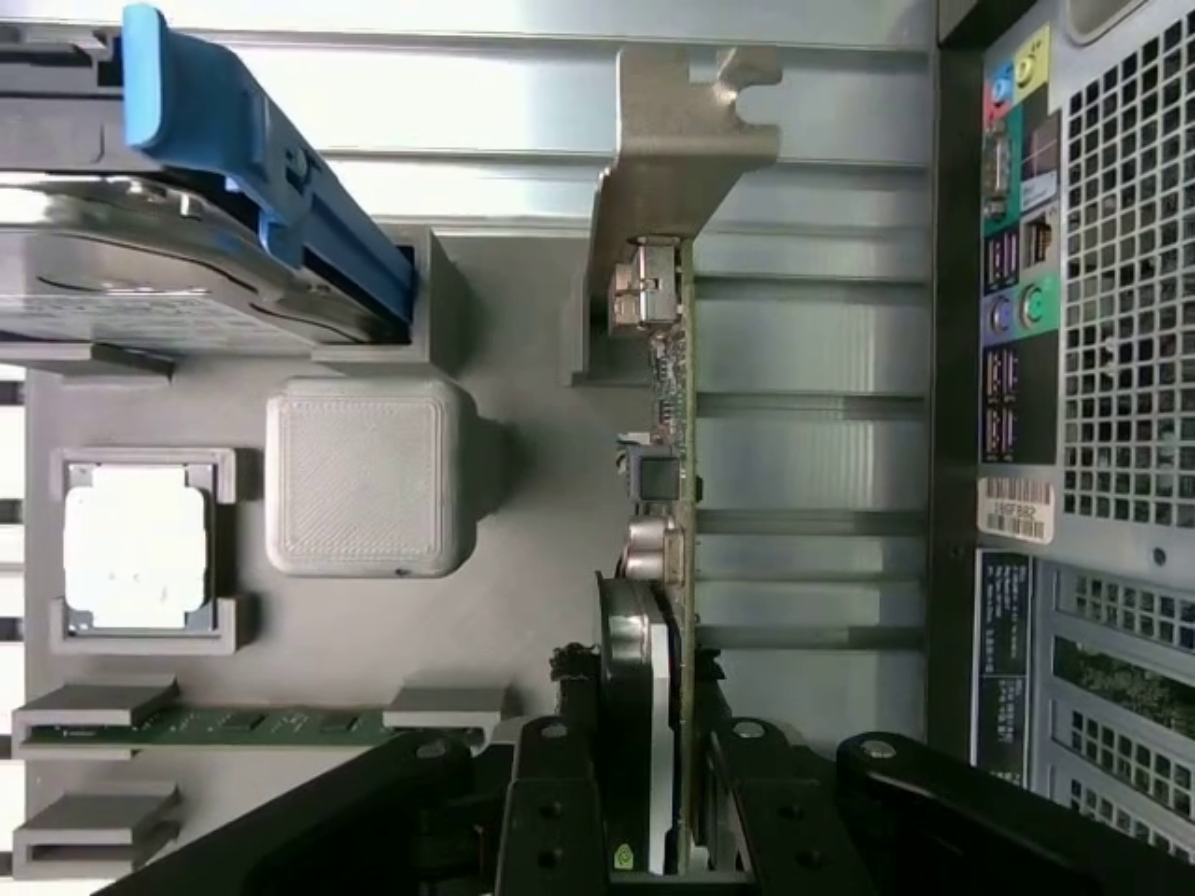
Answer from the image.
- Which is the more faraway one, the blue carrier or the green RAM stick?
- The green RAM stick
- Depth estimate for the processor, please.
- 0.224 m
- need distance the grey block near (365,476) to the processor near (133,544)
- 0.166 m
- the grey block how wide
- 0.029 m
